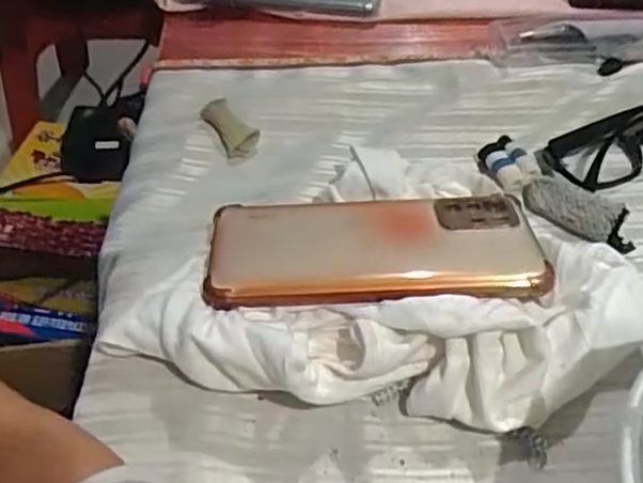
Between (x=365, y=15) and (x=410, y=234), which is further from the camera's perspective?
(x=365, y=15)

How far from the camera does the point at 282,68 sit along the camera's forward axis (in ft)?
1.629

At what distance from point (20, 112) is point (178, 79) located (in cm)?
52.0

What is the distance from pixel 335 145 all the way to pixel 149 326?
17.7 cm

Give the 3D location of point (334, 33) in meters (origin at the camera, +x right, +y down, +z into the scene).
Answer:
(0.010, -0.159, 0.529)

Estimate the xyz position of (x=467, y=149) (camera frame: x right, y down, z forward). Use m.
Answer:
(0.090, -0.057, 0.424)

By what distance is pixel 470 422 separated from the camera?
299mm

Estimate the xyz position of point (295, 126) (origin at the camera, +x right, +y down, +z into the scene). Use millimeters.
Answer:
(-17, -75, 450)

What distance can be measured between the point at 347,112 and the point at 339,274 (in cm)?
16.2

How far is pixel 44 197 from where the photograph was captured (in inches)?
32.09

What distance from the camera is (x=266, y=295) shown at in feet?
1.046

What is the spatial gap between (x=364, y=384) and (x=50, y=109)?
71.9 centimetres

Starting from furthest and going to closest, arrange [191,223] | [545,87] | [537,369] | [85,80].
[85,80]
[545,87]
[191,223]
[537,369]

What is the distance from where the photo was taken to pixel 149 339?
31.6 cm

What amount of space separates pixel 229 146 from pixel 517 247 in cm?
19.1

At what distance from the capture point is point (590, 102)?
435 mm

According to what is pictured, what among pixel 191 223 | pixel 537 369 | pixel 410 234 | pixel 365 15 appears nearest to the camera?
pixel 537 369

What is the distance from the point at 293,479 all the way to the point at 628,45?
14.21 inches

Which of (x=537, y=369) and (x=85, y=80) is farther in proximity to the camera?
(x=85, y=80)

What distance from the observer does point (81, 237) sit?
760 mm

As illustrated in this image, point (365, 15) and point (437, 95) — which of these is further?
point (365, 15)

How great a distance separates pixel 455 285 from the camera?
0.312 m

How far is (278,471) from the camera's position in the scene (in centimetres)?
29.6
